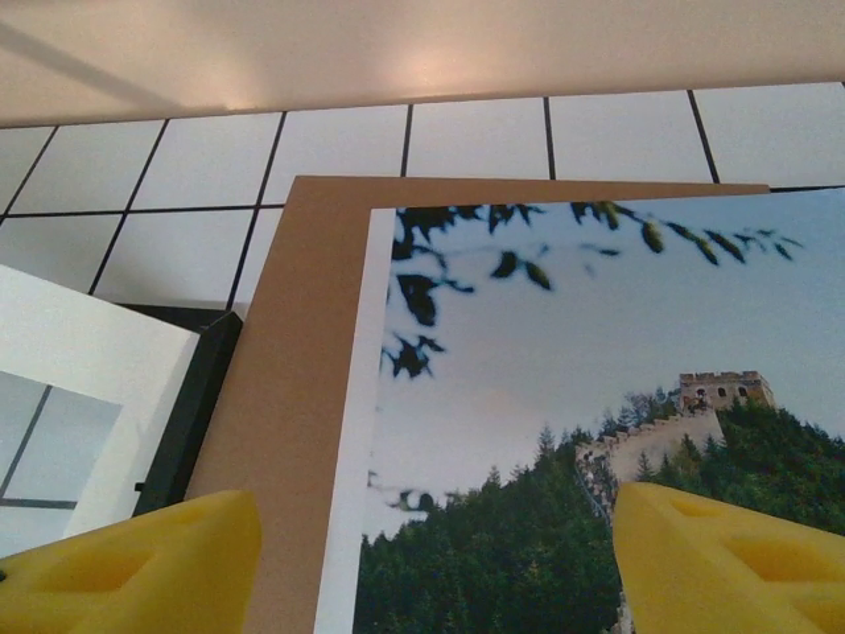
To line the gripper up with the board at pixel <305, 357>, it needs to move 6.8cm to the left.
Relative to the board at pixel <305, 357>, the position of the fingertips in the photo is lower.
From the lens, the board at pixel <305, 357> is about 29.4cm away.
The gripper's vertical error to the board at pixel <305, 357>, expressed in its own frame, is 7.6cm down.
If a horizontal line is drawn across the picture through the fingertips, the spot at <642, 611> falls below it.
